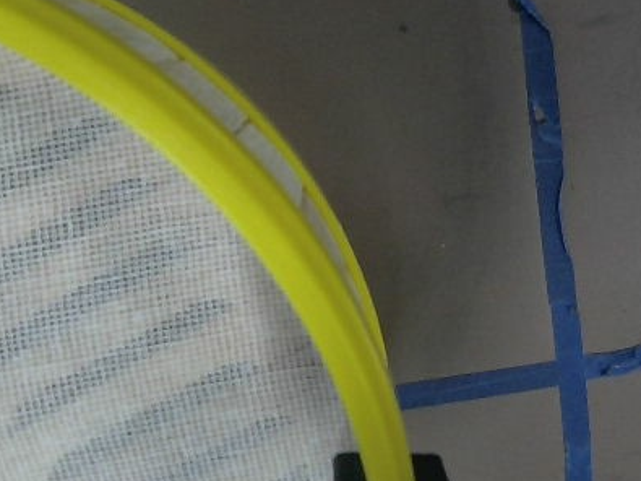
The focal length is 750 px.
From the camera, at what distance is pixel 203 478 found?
15.7cm

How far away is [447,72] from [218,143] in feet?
0.484

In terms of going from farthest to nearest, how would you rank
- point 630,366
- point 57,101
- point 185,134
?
1. point 630,366
2. point 57,101
3. point 185,134

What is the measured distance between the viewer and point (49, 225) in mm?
143

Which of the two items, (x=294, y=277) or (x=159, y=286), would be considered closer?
(x=294, y=277)

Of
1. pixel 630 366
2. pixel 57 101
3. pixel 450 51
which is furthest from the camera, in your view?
pixel 630 366

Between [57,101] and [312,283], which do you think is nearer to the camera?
[312,283]

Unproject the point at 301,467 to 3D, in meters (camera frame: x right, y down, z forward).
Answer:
(-0.004, 0.046, 0.155)

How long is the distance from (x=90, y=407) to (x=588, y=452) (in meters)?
0.192

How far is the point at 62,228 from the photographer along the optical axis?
0.470 feet

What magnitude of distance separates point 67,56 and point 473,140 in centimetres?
16.5

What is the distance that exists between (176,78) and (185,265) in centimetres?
4.1

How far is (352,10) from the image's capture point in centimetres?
23.7

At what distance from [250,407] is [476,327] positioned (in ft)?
0.424

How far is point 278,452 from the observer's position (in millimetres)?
154

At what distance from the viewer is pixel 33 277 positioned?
146 mm

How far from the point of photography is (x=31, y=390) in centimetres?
15.2

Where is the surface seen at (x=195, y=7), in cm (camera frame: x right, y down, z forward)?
(-3.9, -7.3, 23.6)

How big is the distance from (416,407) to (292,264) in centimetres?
16.7

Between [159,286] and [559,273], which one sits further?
[559,273]

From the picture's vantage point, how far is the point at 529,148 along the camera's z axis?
0.248 m

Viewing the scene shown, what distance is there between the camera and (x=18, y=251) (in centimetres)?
14.5

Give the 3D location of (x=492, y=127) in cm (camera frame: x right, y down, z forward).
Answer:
(5.6, -3.7, 24.6)
